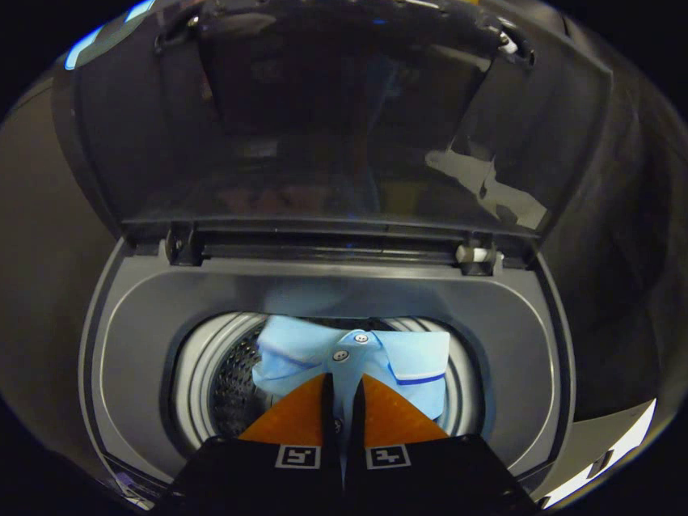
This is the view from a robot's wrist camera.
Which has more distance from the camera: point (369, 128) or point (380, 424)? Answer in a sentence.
Point (369, 128) is the farther one.
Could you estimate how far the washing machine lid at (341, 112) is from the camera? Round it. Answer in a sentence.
That's 16 centimeters.
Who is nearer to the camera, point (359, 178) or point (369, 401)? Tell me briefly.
Going with point (369, 401).
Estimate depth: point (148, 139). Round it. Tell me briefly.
15 centimeters from the camera.
